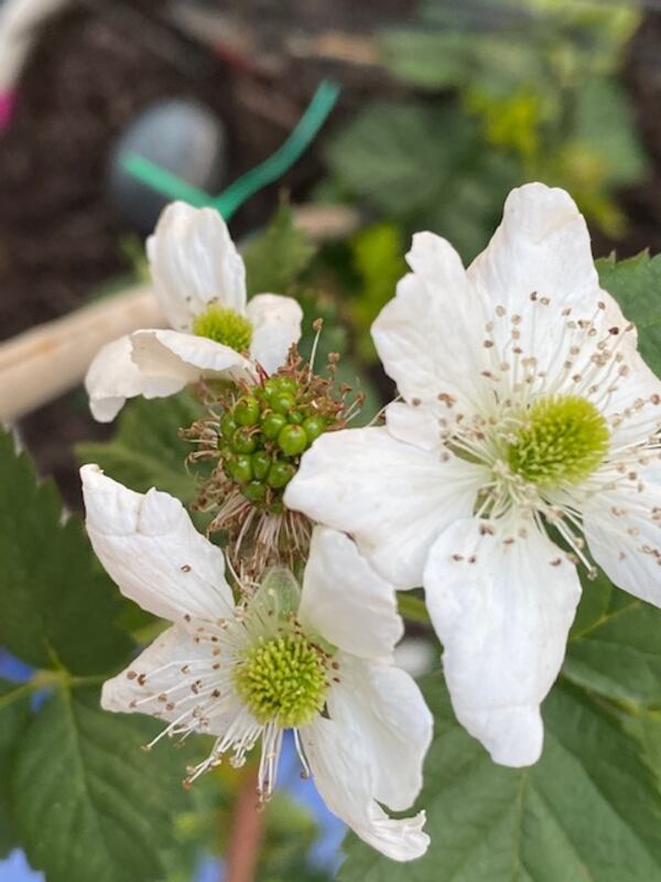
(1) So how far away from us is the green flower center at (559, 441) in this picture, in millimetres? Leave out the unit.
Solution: 146
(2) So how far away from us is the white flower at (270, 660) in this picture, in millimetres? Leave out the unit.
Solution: 145
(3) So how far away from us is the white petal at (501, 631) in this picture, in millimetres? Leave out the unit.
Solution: 135
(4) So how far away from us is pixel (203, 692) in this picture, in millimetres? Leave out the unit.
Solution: 148
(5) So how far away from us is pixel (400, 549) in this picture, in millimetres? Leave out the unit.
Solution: 135
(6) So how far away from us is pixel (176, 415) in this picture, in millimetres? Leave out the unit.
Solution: 198
